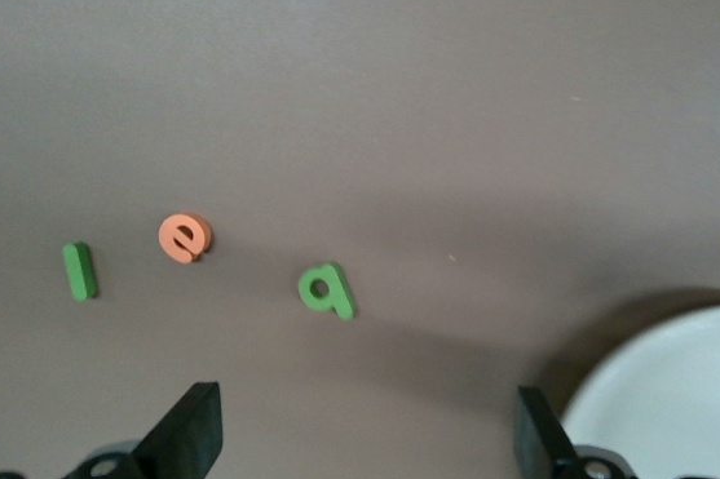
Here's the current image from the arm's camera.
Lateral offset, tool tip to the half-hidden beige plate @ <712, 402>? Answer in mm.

185 mm to the right

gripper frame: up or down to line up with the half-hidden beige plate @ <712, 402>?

down

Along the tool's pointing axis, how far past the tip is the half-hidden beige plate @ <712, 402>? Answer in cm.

10.8 cm

